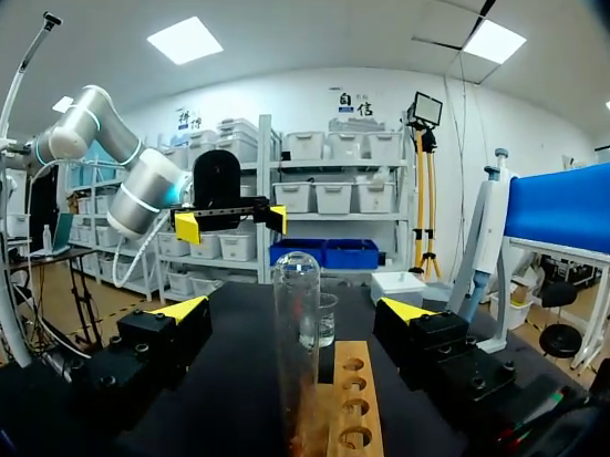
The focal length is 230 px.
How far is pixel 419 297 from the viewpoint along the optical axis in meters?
0.458

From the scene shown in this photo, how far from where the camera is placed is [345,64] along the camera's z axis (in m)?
2.155

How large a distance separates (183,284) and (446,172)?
297.4cm

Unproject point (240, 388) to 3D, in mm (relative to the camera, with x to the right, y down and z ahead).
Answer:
(-81, 213, 246)

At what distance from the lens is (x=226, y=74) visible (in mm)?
2269

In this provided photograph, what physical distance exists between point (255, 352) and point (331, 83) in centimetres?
265.3

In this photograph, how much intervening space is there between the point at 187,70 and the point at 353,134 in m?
2.101

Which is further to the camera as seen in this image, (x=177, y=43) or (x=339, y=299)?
(x=177, y=43)

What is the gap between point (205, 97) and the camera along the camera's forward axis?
243.8 cm

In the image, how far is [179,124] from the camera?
248.6 centimetres

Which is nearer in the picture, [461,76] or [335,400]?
[335,400]

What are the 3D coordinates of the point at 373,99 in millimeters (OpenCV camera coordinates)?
(764, -1397, 2185)

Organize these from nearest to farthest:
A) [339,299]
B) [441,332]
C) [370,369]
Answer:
[441,332] → [370,369] → [339,299]

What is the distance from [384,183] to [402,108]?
3.932 ft

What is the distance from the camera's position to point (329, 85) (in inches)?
88.16

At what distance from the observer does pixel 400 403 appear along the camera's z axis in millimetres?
206

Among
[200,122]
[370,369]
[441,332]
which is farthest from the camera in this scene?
[200,122]

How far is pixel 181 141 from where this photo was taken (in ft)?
8.085

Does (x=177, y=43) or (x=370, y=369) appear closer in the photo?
(x=370, y=369)

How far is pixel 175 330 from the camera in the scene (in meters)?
0.067

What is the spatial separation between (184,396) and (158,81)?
328.8 centimetres

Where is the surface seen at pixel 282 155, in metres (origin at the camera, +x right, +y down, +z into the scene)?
(-0.202, -0.675, 2.079)

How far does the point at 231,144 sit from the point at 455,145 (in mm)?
2338
